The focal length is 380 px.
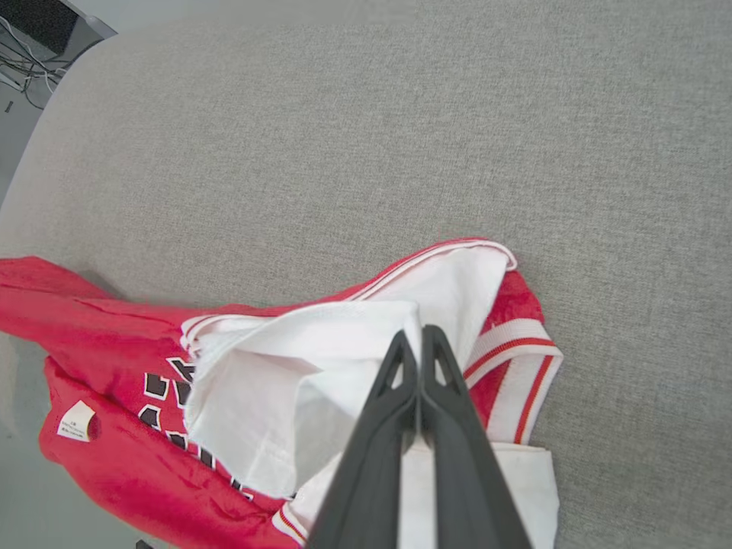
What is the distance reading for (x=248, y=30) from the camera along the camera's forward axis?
36.9 centimetres

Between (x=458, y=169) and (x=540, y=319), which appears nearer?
(x=540, y=319)

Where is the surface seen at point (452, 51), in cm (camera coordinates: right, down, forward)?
(5.7, -14.6, 25.1)

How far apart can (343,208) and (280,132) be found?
9.8 centimetres

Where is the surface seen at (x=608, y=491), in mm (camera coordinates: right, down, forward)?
(104, 93, 141)

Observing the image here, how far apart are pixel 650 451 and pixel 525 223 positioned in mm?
119

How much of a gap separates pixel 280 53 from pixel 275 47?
0.01m

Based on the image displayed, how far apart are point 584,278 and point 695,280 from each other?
0.150 ft

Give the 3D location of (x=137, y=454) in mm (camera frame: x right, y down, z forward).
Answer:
(-157, 124, 266)

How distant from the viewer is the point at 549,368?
0.16m

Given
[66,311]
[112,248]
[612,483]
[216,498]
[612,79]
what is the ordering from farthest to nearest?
1. [112,248]
2. [66,311]
3. [216,498]
4. [612,79]
5. [612,483]

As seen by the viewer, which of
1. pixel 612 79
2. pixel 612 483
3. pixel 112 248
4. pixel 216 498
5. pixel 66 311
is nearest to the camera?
pixel 612 483

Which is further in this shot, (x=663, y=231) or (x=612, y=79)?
(x=612, y=79)

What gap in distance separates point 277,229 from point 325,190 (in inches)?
1.70

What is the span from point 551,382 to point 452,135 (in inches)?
5.98

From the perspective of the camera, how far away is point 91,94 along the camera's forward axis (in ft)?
1.56

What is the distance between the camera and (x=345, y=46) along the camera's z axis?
11.92 inches

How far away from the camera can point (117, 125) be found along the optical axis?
42.2cm

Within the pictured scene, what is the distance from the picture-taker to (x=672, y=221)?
157mm

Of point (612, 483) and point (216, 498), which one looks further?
point (216, 498)

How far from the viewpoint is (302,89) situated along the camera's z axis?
1.010 ft

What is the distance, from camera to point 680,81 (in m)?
0.18

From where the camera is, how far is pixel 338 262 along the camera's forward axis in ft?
0.78
